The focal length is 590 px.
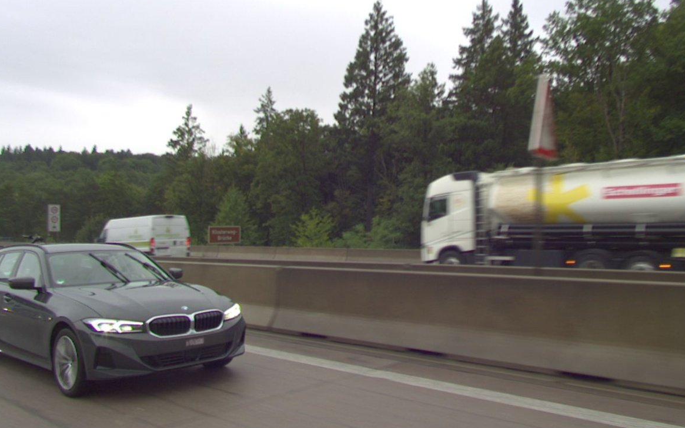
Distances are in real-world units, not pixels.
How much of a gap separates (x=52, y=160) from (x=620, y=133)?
2273 inches

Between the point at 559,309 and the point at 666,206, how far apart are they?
1133 centimetres

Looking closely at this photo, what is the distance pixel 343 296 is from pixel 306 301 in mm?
772

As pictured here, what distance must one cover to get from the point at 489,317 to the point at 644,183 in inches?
455

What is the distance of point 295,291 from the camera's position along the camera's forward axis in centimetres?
914

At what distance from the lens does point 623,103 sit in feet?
161

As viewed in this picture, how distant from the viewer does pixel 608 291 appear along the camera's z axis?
5919 millimetres

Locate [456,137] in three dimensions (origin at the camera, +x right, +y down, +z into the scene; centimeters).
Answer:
(1280, -831, 6568)

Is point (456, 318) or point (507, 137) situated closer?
point (456, 318)

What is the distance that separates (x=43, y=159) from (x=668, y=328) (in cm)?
6982

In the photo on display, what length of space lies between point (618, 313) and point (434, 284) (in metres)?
2.20

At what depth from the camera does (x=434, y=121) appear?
55.7 meters

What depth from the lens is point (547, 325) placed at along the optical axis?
628 cm

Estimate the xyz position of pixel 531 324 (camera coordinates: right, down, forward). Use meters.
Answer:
(2.09, 1.18, 6.38)

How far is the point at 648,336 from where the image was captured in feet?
18.5

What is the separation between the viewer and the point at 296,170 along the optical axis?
6549cm

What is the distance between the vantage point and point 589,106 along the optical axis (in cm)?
5666

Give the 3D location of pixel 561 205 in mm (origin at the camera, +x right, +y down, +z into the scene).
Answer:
(6600, -247, 17475)

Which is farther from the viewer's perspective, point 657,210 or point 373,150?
point 373,150

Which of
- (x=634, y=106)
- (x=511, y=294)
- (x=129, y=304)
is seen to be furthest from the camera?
(x=634, y=106)

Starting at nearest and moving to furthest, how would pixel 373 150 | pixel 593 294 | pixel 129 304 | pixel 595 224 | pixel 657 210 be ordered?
pixel 593 294, pixel 129 304, pixel 657 210, pixel 595 224, pixel 373 150

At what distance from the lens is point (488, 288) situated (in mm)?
6822

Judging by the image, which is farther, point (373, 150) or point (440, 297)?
point (373, 150)
